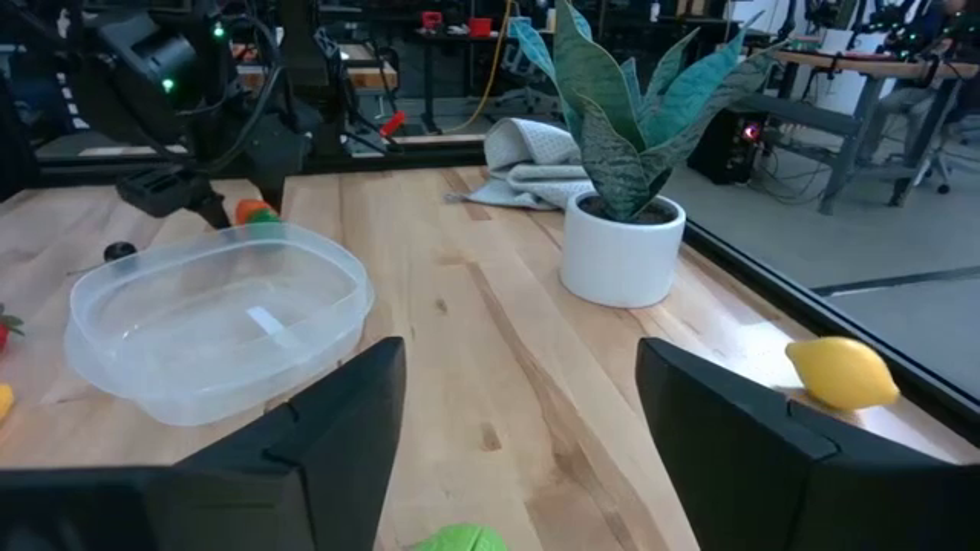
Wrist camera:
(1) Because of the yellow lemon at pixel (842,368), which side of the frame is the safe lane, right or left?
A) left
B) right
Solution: A
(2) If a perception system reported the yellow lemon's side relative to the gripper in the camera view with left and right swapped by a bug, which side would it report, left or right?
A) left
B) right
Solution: A
